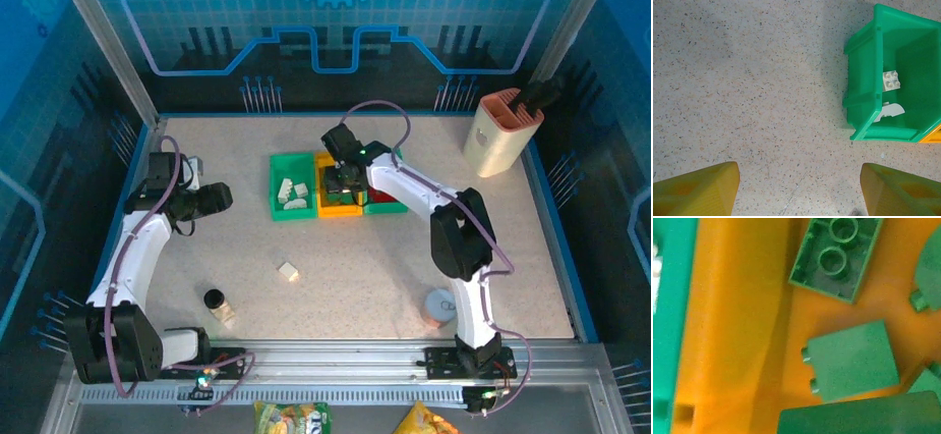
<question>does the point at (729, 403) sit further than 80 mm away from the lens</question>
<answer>yep</answer>
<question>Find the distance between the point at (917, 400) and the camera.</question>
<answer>81 mm</answer>
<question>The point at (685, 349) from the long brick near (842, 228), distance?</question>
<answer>94 mm</answer>
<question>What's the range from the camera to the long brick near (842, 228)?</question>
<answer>174 mm</answer>
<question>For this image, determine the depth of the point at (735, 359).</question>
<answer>139 mm</answer>
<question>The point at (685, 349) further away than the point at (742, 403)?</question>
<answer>nope</answer>
